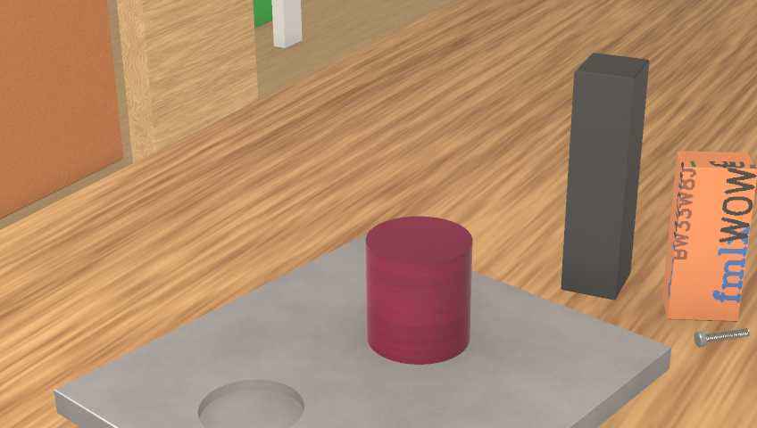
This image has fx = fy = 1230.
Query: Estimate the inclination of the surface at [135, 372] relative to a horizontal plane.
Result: 0°.
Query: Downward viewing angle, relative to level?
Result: 25°.
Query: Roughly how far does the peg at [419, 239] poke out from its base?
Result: 5.1 cm.
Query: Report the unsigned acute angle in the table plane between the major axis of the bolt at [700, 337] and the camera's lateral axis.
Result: 14°.
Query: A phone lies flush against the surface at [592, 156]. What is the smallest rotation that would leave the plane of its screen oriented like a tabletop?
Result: 90°.
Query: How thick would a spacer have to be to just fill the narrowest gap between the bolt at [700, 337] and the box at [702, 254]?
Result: 1.4 cm.
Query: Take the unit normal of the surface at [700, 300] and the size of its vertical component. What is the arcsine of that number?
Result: 0°.
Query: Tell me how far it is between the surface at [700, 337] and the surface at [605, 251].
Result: 6.6 cm.
